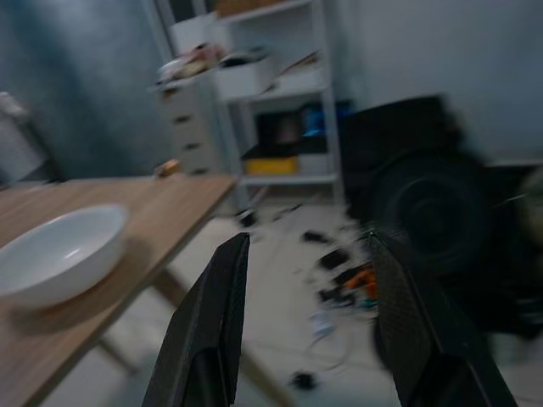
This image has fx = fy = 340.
How far are the surface at (86, 298) and the surface at (232, 184) from each other, in mm?
Answer:
249
Say the depth of the surface at (232, 184). I need it in mm.
Answer:
541
Which lies at the greater depth: the surface at (205, 216) or the surface at (471, 197)?
Answer:
surface at (471, 197)
The surface at (229, 181) or the surface at (94, 299): which one is nearer the camera?
Answer:
surface at (94, 299)
Is the surface at (501, 277) or the surface at (86, 298) the nearer one?
Answer:
surface at (86, 298)
